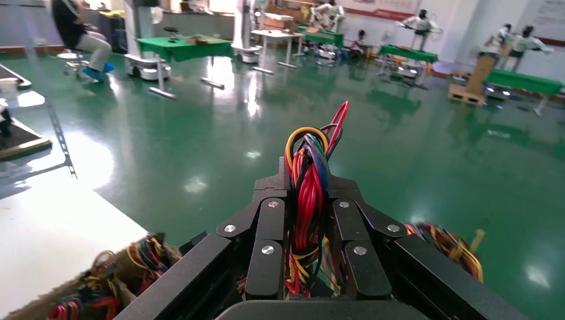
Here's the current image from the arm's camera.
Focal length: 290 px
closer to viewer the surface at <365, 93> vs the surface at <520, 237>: surface at <520, 237>
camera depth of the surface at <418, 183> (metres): 2.67
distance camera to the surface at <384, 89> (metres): 5.28
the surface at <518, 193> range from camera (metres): 2.69
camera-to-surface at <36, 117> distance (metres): 2.65
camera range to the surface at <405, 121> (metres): 4.02
